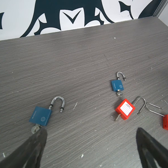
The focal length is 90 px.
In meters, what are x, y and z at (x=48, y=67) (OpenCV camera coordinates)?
(-0.126, -0.056, 0.347)

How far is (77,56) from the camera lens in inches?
14.97

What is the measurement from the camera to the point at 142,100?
0.310 meters

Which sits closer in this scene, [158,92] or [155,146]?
[155,146]

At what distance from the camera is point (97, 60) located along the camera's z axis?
37.7cm

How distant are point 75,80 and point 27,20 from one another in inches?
12.03

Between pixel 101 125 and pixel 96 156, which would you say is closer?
pixel 96 156

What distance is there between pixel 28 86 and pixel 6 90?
0.196 ft

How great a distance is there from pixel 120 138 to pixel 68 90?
198 mm

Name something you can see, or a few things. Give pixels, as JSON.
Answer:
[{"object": "key", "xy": [36, 129]}]

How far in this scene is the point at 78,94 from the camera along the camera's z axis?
1.007 feet

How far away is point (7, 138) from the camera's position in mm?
247

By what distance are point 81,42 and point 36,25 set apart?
0.670 ft

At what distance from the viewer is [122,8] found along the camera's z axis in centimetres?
49.2

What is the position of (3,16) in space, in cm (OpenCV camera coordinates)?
(-28.8, -22.5, 34.8)

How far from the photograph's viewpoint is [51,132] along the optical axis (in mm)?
257

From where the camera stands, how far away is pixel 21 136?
0.250m

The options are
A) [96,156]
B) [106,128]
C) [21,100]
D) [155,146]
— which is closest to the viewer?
[155,146]
